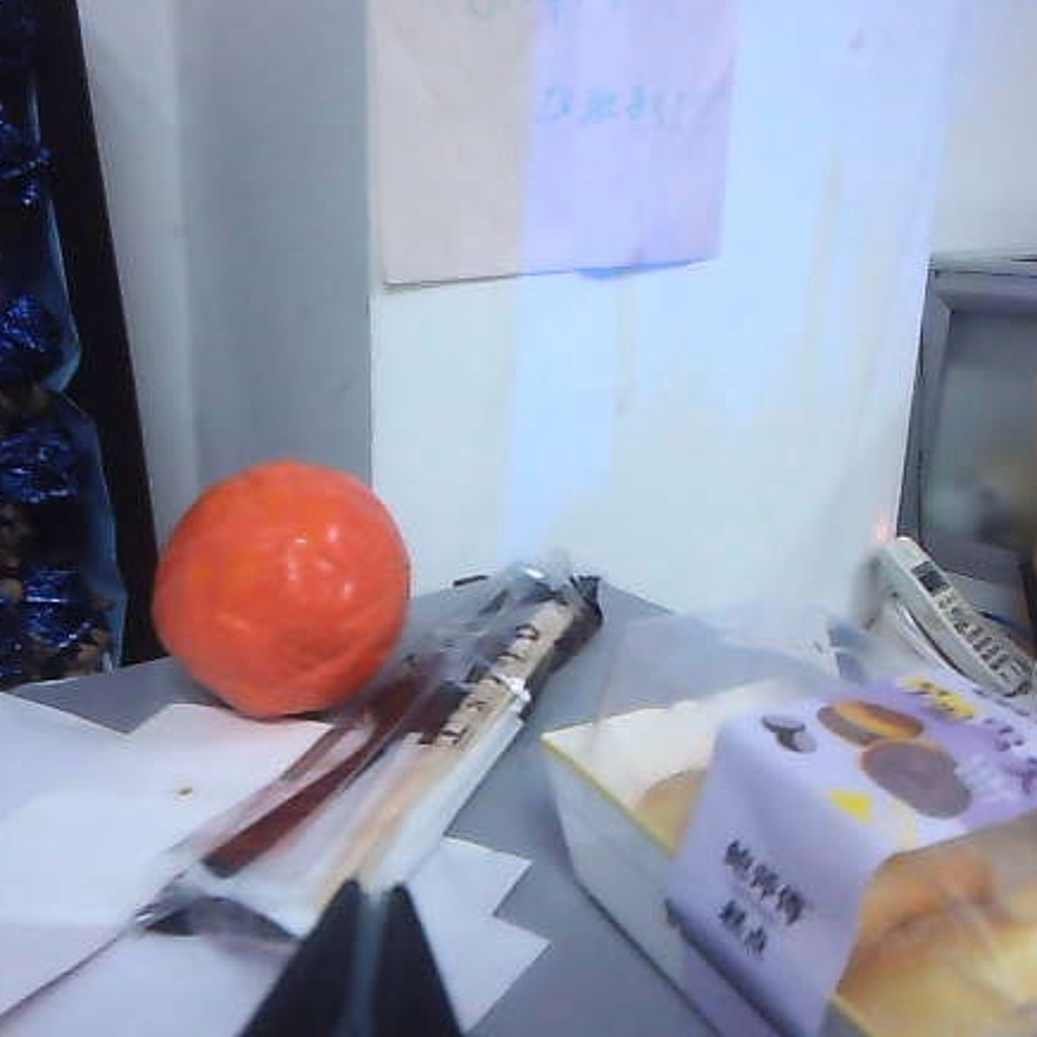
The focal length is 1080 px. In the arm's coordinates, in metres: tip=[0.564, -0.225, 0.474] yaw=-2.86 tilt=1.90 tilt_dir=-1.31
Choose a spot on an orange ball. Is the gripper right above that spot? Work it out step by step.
Orange ball: pixel (281, 586)
Spot straight below the gripper: below the picture
Gap right in the picture ~ -0.048 m
Gap up in the picture ~ 0.204 m
Picture right, in the arm's axes = (cos(yaw), sin(yaw)) = (cos(-2.86), sin(-2.86)) = (-0.961, -0.278)
Picture up, in the arm's axes = (-sin(yaw), cos(yaw)) = (0.278, -0.961)
Move = gap right * picture right + gap up * picture up = -0.048 * (-0.961, -0.278) + 0.204 * (0.278, -0.961) = (0.103, -0.183) m
Goal = tip + move = (0.564, -0.225) + (0.103, -0.183) = (0.667, -0.408) m
Length of the move = sqrt(0.103**2 + (-0.183)**2) = 0.210 m
Lined up (within 0.02 m)? 0.210 >= 0.02, so no
